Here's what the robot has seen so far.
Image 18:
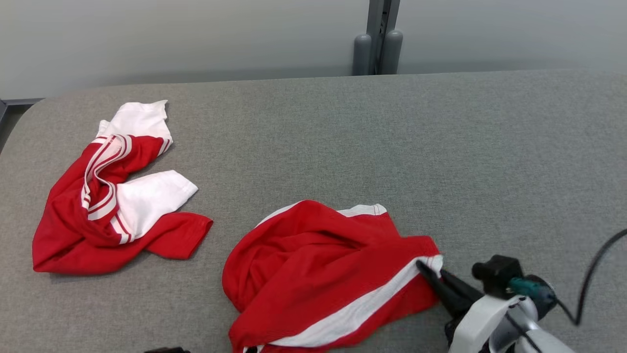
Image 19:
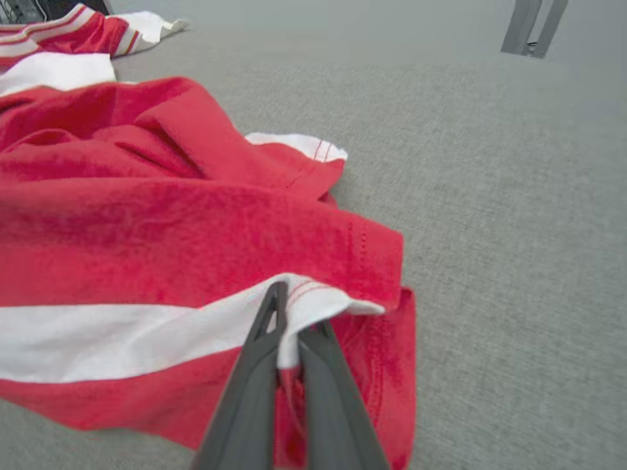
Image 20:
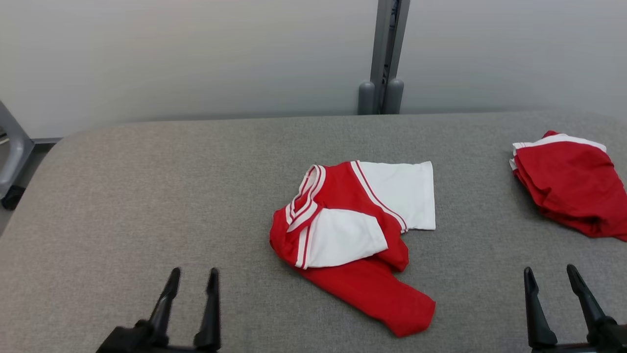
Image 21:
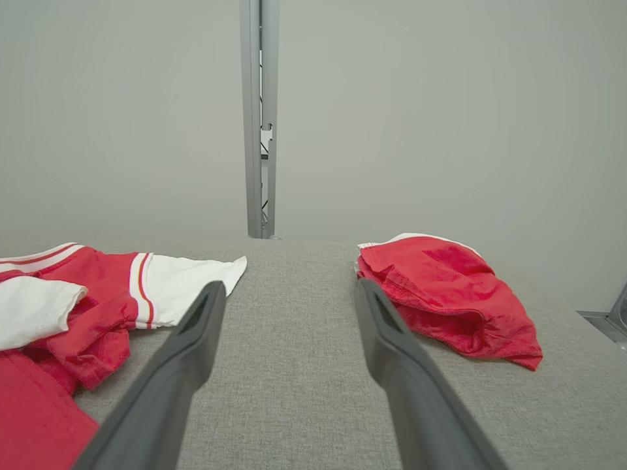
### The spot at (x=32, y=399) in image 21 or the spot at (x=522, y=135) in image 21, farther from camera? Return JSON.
{"value": "spot at (x=522, y=135) in image 21"}

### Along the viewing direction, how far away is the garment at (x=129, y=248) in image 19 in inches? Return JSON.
{"value_in": 5.0}

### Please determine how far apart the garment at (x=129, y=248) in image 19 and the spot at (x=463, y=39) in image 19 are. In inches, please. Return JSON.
{"value_in": 25.3}

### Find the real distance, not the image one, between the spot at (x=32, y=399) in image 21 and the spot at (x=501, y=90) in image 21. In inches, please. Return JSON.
{"value_in": 33.9}

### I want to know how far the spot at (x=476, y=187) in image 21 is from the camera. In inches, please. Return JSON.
{"value_in": 30.4}

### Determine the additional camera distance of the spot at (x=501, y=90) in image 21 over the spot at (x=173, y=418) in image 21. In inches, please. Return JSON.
{"value_in": 25.1}

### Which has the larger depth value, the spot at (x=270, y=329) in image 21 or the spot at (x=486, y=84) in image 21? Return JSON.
{"value": "spot at (x=486, y=84) in image 21"}

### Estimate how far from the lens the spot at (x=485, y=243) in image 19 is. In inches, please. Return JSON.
{"value_in": 6.2}

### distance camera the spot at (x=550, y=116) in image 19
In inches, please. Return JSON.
{"value_in": 8.8}

